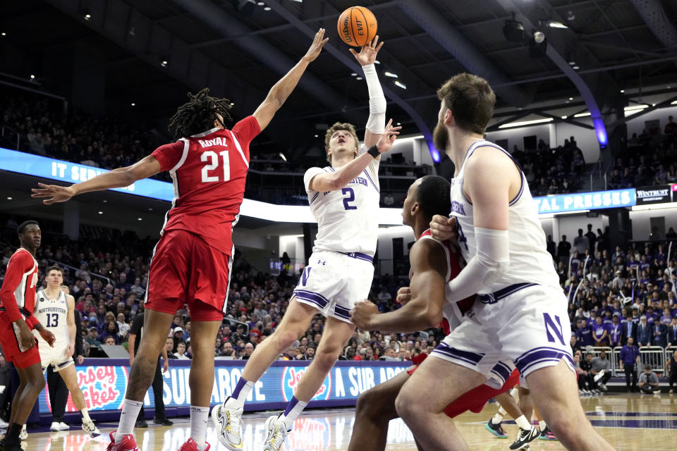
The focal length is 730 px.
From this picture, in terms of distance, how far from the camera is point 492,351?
3418mm

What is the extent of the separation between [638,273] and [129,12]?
21.8m

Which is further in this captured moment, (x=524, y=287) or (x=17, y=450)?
(x=17, y=450)

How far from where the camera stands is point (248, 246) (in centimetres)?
3869

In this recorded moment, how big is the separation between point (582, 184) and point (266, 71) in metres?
14.9

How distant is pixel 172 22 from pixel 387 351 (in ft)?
53.4

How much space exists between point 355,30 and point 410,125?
32870 mm

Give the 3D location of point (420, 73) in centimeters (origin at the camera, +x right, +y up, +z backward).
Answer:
(354, 655, -3144)

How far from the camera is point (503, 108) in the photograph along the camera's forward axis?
35656mm

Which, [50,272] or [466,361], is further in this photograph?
[50,272]

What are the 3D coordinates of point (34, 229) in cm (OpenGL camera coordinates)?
(-283, -4, -679)

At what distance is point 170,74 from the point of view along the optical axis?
30.6 meters

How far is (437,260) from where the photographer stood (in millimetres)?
3441

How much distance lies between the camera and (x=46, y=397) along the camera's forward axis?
10.3 m

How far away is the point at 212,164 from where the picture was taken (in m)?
4.78

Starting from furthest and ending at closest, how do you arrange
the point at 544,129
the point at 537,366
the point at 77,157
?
the point at 544,129 → the point at 77,157 → the point at 537,366

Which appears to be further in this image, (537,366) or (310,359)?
(310,359)

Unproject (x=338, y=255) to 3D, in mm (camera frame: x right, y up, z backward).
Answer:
(3, -238, -5793)

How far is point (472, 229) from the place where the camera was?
3.38 meters

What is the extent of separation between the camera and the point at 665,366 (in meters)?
21.2

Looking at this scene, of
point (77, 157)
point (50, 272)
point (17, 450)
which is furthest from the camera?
point (77, 157)

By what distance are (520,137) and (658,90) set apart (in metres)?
7.70

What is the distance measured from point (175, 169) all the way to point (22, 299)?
10.0ft
